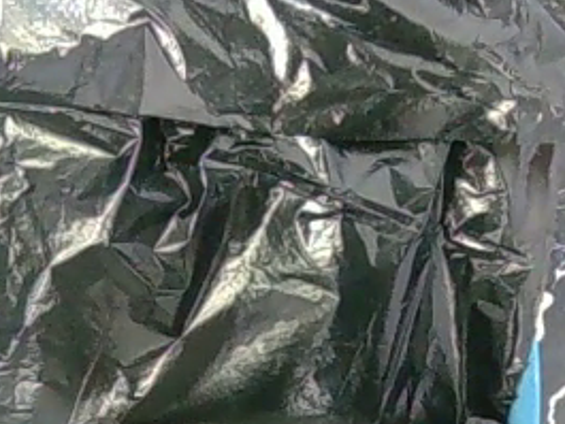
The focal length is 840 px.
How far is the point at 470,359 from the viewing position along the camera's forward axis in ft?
0.464

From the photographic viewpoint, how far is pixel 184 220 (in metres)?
0.142

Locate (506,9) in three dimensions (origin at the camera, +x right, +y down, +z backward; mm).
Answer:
(34, -30, -132)

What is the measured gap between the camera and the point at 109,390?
14.5 centimetres

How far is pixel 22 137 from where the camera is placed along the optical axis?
14.3 cm

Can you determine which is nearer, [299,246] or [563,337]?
[299,246]

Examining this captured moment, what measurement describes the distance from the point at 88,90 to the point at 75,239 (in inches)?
1.08

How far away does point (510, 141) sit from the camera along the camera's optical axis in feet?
0.446

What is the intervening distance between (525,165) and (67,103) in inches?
2.87

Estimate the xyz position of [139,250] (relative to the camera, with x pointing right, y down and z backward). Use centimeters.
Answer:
(-2.4, 0.7, -14.2)

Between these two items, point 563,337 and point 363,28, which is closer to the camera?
point 363,28

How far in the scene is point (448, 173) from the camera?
0.138 m

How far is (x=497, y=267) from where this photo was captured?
0.138 meters

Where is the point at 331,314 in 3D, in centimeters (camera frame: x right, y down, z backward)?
(0.8, 1.8, -14.2)

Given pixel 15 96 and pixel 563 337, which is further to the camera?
pixel 563 337

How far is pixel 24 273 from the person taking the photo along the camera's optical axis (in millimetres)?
143

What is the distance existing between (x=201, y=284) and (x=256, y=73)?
37mm

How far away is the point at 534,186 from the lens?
138 mm

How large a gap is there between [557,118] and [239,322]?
61 millimetres

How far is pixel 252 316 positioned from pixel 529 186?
0.051m
